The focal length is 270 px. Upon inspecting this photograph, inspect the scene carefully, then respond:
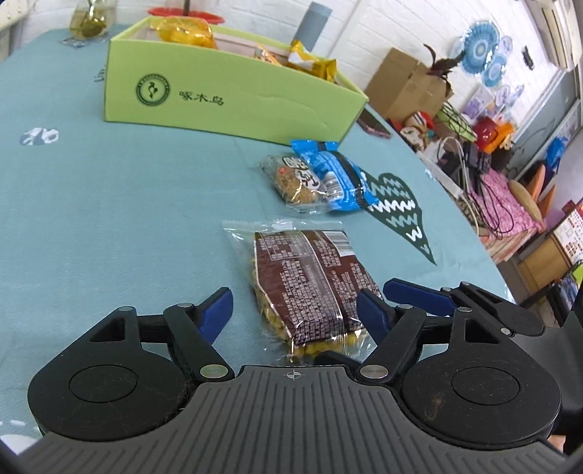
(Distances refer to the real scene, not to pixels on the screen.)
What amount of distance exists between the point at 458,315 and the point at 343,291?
89 millimetres

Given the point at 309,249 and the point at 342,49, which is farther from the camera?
the point at 342,49

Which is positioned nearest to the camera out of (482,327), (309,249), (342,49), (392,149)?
(482,327)

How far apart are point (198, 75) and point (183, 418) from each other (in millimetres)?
258

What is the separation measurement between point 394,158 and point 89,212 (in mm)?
445

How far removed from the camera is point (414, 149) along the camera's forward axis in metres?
0.798

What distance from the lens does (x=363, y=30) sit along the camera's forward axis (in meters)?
0.695

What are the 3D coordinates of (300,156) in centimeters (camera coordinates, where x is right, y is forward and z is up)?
(0.4, 27.6, 7.5)

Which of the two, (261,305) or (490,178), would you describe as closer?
(261,305)

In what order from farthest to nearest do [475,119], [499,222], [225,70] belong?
[475,119]
[499,222]
[225,70]

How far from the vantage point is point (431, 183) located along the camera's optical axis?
1.477 ft

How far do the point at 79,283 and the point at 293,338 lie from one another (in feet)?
0.441

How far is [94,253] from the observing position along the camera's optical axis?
0.458ft

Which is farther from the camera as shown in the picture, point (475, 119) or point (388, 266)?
point (475, 119)

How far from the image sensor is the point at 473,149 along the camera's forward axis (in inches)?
30.68

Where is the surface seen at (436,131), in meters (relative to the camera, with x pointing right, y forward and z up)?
(0.501, 0.844, 0.350)

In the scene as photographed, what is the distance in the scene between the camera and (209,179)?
22.5cm

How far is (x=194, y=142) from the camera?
0.812 feet

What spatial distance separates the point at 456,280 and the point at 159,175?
1.127 feet

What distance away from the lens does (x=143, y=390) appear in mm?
48

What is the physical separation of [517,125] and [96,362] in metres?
2.360

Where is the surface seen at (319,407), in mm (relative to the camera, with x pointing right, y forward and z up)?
(5, 49, -38)

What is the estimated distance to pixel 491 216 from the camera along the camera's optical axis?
2.739ft
